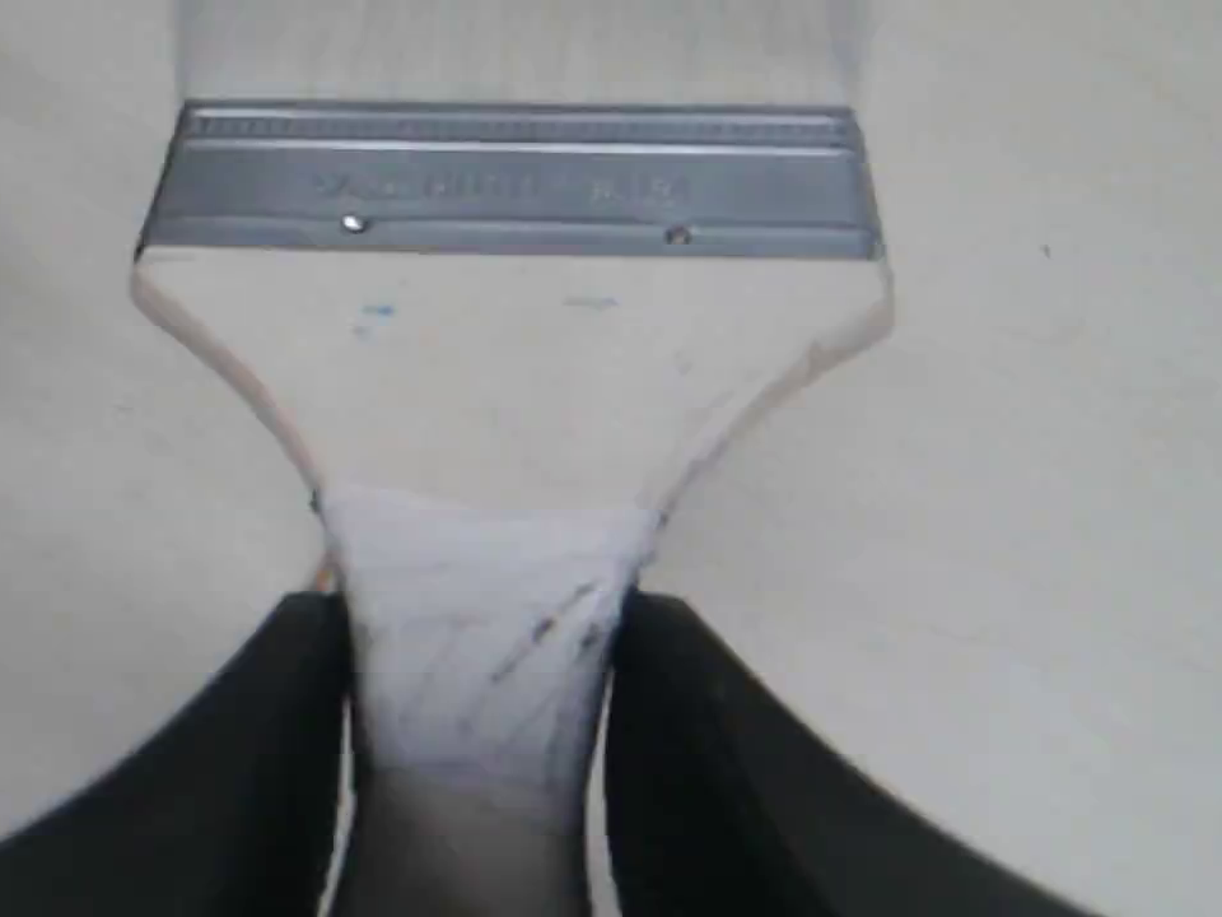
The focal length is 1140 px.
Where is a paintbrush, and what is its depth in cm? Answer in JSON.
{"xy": [509, 355], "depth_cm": 11.9}
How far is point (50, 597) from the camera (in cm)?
28.2
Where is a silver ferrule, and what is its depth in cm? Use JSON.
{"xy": [509, 178], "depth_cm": 12.9}
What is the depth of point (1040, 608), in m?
0.264
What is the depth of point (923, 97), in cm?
29.8
